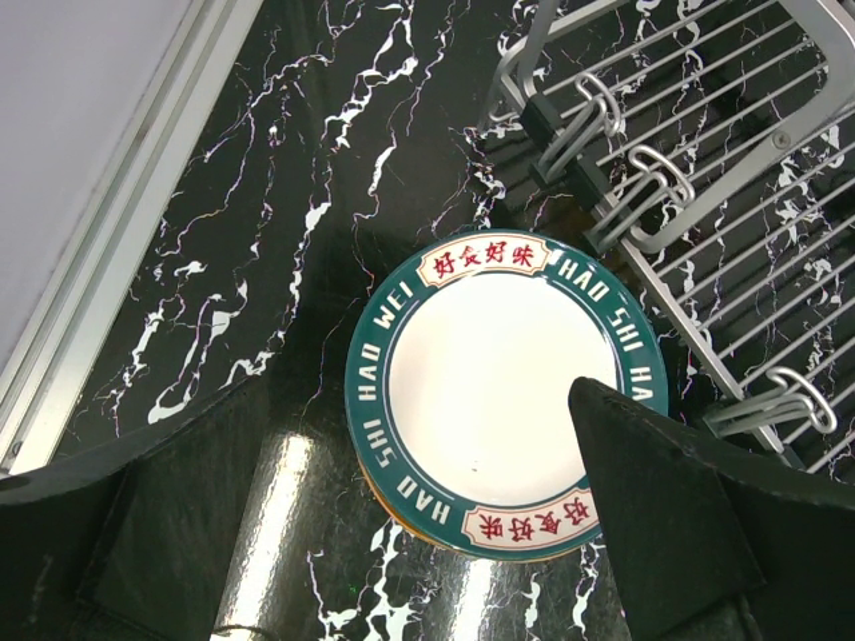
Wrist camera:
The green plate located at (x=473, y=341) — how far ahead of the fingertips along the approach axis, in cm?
12.7 cm.
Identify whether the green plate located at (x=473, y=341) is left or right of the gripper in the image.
Right.
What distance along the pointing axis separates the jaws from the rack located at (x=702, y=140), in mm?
338 mm.
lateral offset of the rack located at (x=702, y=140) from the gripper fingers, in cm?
24.0 cm right.
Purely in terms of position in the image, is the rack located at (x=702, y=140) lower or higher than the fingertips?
Higher.
